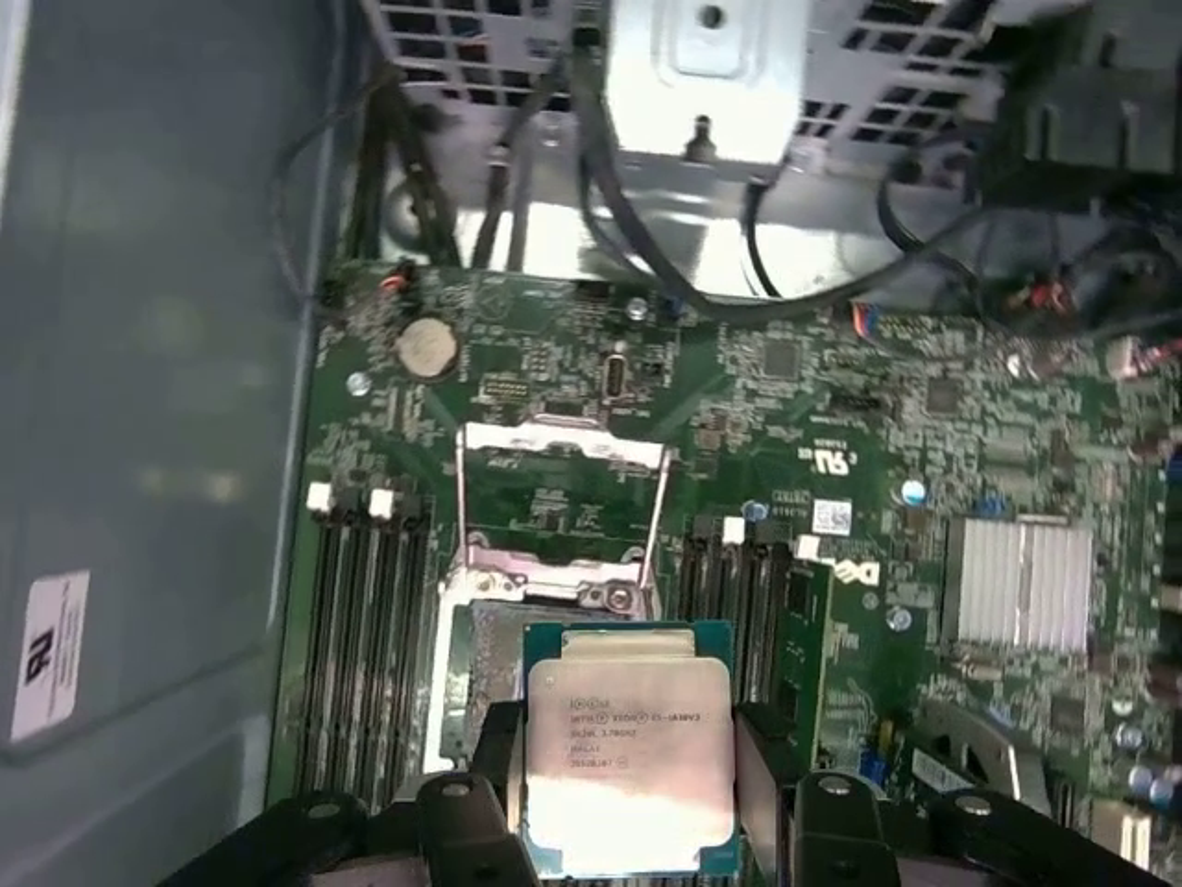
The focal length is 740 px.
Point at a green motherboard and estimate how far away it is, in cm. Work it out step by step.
Location: (597, 429)
Endpoints: (296, 530), (1157, 575)
Span in the image = sqrt((1157 - 296)**2 + (575 - 530)**2) = 862 px
Physical span ~ 30.0 cm
Depth = focal length * physical span / span in the image = 740 * 30.0 / 862 = 25.8 cm
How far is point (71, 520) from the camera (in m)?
0.15
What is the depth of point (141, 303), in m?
0.16
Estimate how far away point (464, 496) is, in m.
0.25
